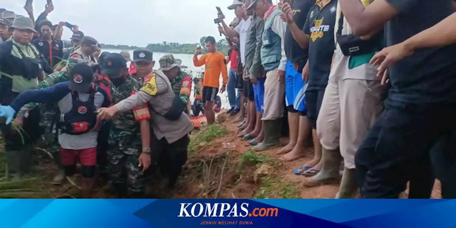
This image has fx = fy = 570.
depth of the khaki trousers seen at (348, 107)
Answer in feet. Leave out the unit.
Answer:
13.9
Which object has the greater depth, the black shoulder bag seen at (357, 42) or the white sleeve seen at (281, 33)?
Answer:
white sleeve
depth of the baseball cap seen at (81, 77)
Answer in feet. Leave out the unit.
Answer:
14.9
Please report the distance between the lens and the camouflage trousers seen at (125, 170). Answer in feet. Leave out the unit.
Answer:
15.4
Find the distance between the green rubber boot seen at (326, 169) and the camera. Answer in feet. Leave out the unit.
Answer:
14.5
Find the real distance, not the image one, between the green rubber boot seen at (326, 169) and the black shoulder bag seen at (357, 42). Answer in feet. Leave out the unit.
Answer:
3.3
